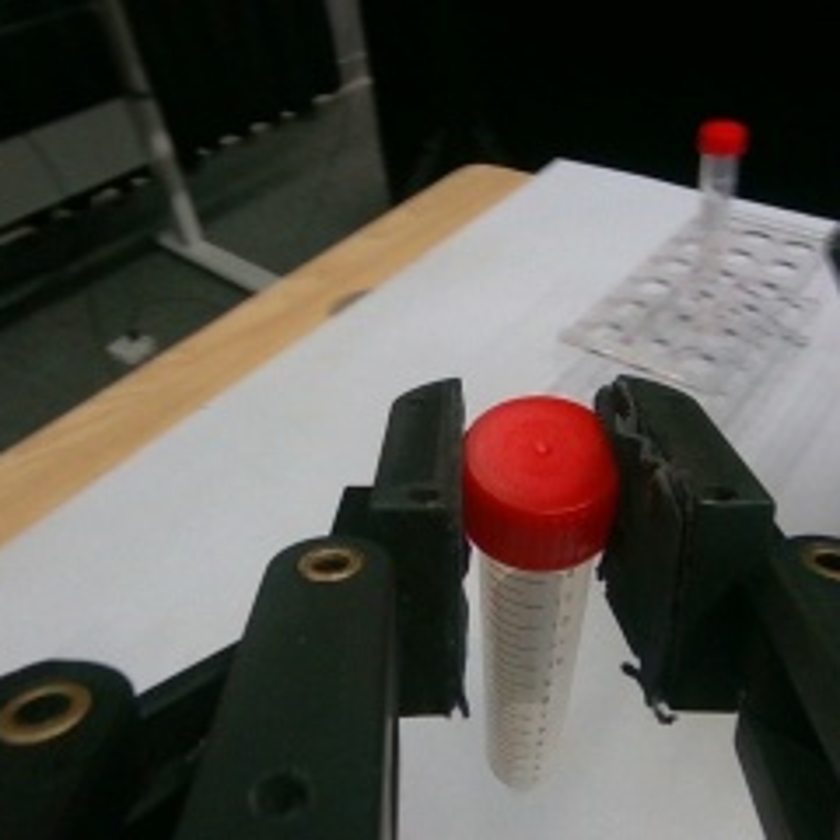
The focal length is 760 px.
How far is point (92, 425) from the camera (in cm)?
48.4
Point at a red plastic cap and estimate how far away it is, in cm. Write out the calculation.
Location: (540, 460)
Edge pixels: (540, 397), (540, 568)
Size in pixels = 568 − 397 = 171 px
Real size ≈ 2.0 cm
Depth = focal length × real size / size in pixels = 760 × 2.0 / 171 = 8.9 cm
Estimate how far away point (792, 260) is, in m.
0.397
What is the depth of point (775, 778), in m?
0.068
